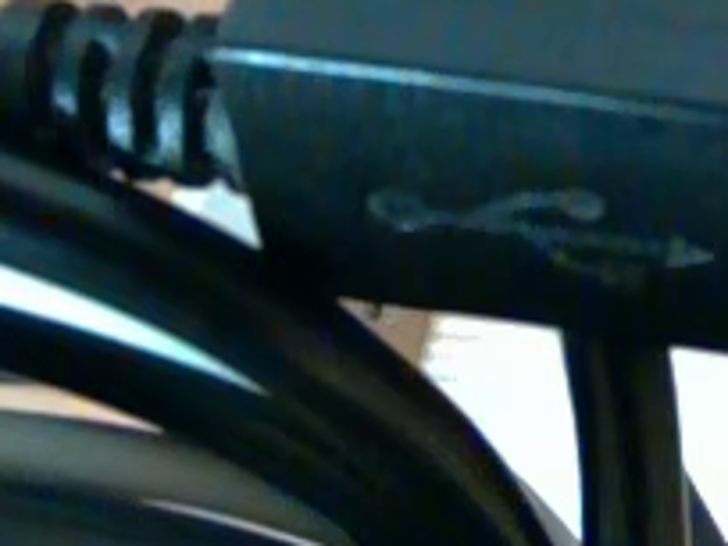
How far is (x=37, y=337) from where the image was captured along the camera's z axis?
0.070 meters

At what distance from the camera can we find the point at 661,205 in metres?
0.067

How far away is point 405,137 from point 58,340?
2.3 cm

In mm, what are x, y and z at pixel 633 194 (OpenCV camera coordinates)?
(16, -5, 66)

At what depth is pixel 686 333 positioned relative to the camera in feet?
0.247

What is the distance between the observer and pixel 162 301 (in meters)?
0.070

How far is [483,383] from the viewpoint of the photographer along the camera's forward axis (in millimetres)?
187

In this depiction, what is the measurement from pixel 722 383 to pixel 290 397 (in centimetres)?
11.2

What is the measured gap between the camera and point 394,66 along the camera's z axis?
0.063 m

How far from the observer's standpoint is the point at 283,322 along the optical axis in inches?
2.84

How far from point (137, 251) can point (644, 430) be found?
0.034 meters

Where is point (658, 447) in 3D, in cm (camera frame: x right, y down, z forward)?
(1.9, 1.1, 7.6)

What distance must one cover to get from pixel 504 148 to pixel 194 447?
0.027 metres

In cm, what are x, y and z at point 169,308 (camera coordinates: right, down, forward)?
(-1.1, 0.2, 7.0)

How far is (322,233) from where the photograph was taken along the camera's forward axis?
0.074m

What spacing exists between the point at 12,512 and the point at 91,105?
24 mm

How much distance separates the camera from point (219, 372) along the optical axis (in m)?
0.071
